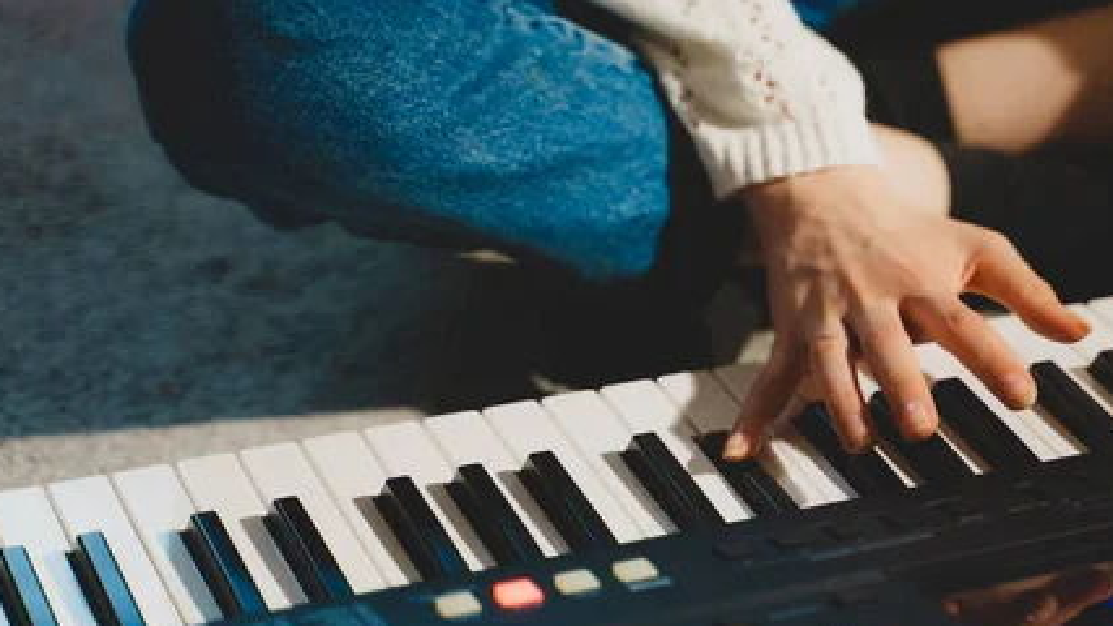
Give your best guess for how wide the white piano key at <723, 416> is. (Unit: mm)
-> 19 millimetres
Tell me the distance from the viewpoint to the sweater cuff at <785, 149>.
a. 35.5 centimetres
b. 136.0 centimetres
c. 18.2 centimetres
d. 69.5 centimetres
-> b
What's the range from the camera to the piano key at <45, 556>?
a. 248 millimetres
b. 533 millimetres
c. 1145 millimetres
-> c
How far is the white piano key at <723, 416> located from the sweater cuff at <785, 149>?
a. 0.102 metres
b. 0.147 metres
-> b
